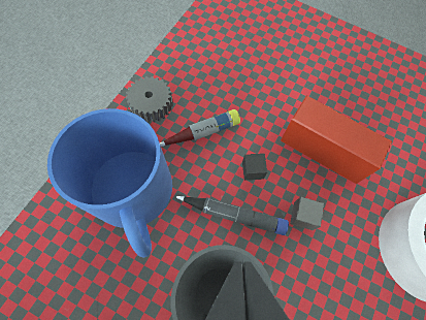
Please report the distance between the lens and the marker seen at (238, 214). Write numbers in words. eleven inches
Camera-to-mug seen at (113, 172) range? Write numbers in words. twelve inches
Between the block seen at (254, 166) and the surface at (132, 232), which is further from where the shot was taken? the block seen at (254, 166)
